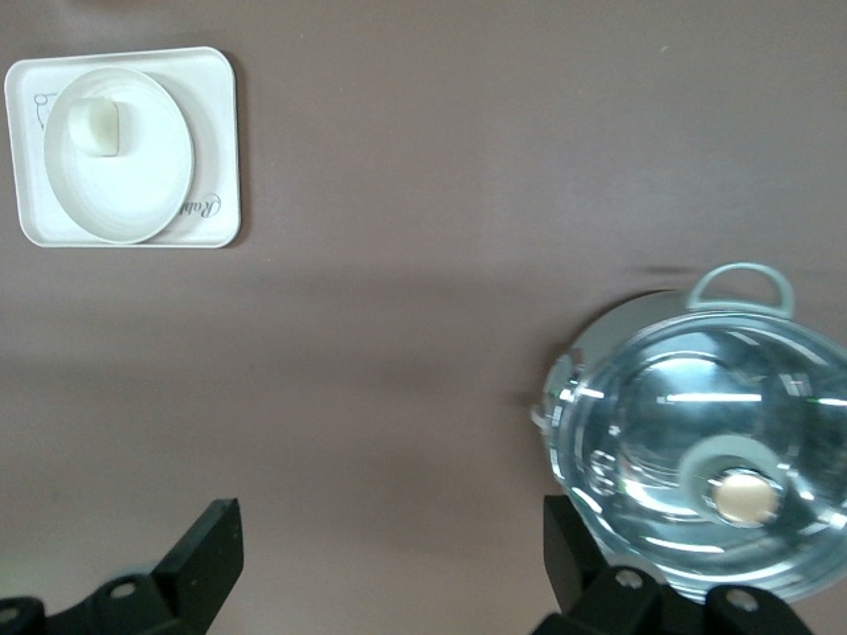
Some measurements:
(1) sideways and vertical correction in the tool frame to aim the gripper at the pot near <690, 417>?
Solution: 26.2 centimetres right, then 6.9 centimetres down
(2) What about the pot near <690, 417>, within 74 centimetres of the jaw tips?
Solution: Yep
